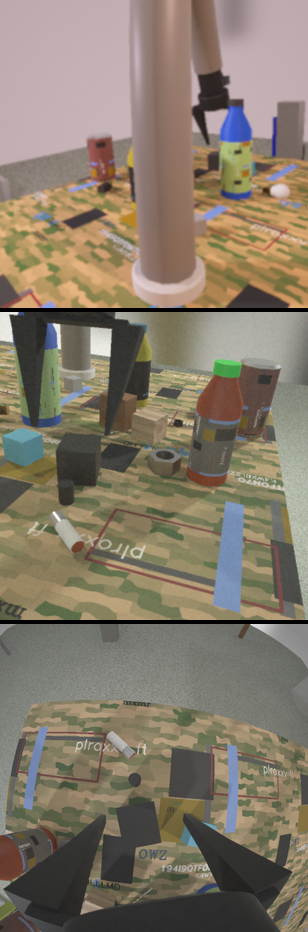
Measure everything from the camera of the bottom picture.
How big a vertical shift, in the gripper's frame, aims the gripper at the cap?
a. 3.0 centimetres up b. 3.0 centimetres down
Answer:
a
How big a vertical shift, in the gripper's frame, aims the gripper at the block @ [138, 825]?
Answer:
1.5 centimetres down
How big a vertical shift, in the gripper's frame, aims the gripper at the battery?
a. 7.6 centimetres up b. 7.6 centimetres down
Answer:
a
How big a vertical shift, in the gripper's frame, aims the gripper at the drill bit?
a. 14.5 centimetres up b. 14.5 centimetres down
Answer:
b
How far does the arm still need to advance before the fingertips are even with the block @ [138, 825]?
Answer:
1.4 centimetres
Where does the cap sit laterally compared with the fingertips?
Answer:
1.0 centimetres left
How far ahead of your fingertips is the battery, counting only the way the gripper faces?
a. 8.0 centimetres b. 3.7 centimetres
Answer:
a
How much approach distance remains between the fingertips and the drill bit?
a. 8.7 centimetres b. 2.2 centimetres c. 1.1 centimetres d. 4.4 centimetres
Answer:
c
